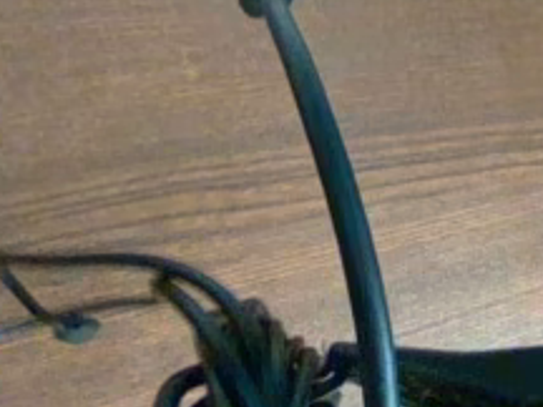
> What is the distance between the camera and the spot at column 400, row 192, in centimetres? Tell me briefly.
Its depth is about 43.6 centimetres.
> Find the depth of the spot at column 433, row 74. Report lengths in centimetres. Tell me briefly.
That's 46.6 centimetres.
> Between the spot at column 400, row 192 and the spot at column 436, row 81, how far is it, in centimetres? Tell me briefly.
About 7.6 centimetres apart.
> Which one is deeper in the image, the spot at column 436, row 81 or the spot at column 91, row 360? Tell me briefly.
The spot at column 436, row 81 is the farther one.
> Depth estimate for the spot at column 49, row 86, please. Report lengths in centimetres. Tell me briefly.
The spot at column 49, row 86 sits about 37.6 centimetres away.
